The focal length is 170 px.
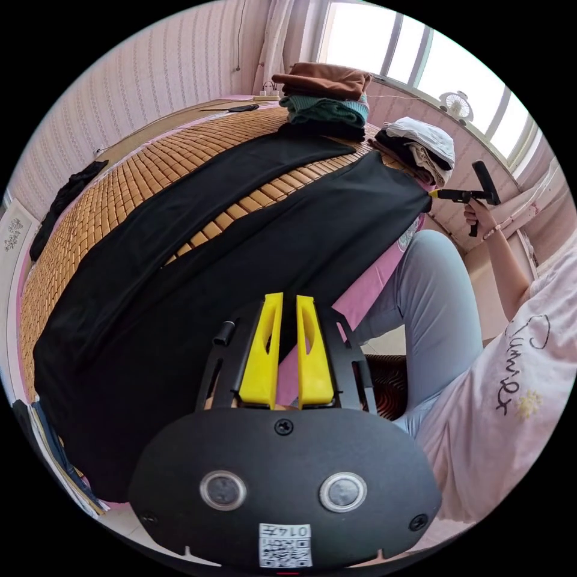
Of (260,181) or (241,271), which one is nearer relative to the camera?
(241,271)

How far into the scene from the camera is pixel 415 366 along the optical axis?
1.263 ft

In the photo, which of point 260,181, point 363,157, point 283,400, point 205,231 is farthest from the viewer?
point 363,157

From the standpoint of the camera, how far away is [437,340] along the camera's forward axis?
0.318 metres

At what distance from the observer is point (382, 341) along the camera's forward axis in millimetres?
906

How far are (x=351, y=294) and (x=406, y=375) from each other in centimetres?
45.0

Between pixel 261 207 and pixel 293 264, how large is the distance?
5.95 inches

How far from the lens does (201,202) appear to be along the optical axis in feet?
0.976

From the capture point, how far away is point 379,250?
296mm

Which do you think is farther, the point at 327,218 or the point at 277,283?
the point at 327,218

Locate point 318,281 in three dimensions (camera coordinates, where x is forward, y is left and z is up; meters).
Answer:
(0.255, -0.043, 0.019)

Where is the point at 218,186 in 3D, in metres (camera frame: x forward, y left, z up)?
(0.322, 0.164, 0.247)

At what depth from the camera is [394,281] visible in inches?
16.66

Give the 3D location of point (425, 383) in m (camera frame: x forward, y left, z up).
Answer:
(0.336, -0.374, -0.245)

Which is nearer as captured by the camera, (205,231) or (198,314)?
(198,314)

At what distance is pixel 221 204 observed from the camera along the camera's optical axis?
298 mm

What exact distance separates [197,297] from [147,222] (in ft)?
0.779

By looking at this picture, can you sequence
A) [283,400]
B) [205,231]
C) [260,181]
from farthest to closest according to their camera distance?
[260,181] > [205,231] > [283,400]

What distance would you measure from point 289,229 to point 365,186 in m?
0.266

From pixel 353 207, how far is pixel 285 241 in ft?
0.583

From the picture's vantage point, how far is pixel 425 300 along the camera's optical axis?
35.0 centimetres

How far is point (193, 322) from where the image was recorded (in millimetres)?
210
